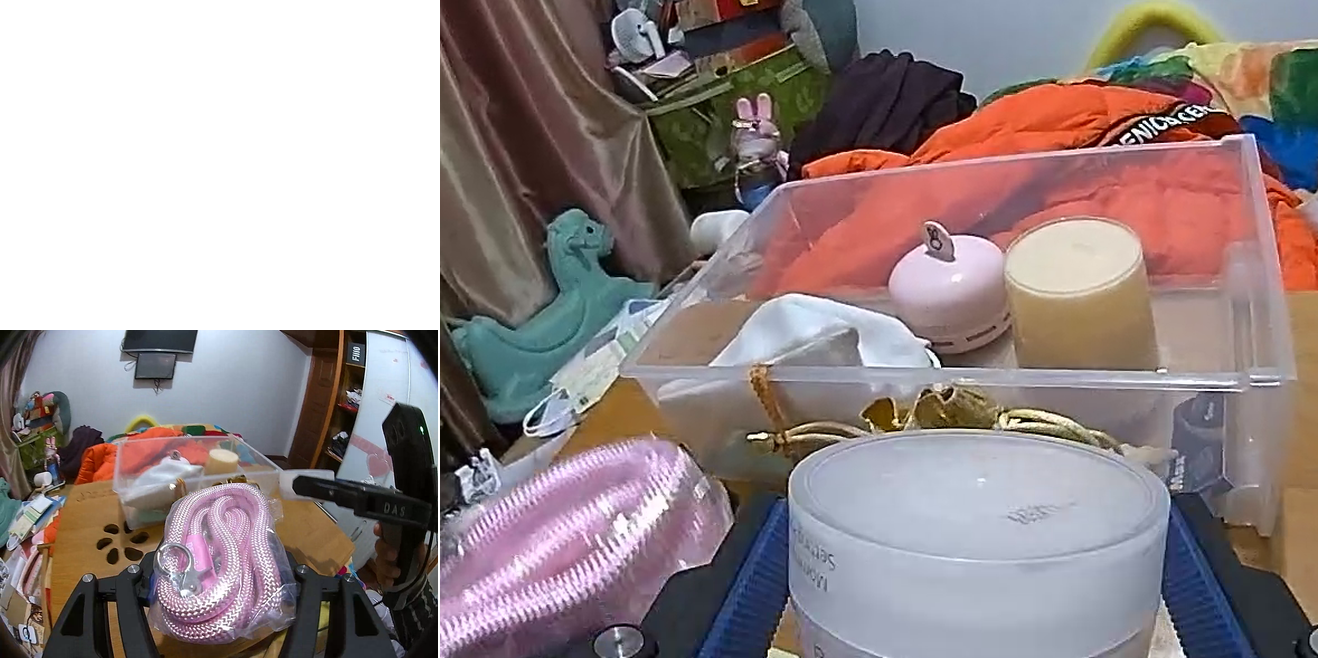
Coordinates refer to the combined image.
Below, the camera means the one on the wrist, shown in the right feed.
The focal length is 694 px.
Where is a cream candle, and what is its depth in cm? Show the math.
Position in the image: (1077, 293)
Edges: (1008, 305), (1150, 290)
Span in the image = √((1150 - 1008)² + (305 - 290)²) = 143 px
Physical span ≈ 5.3 cm
Distance = focal length · physical span / span in the image = 694 · 5.3 / 143 = 25.7 cm
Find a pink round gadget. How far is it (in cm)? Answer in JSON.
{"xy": [949, 293], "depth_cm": 31.6}
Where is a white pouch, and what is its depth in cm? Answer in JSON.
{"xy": [815, 338], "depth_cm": 23.9}
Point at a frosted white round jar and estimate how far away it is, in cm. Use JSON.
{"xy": [977, 589], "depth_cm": 8.4}
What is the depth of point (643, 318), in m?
0.961
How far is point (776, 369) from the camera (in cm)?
23.6
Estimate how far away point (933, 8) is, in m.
1.823
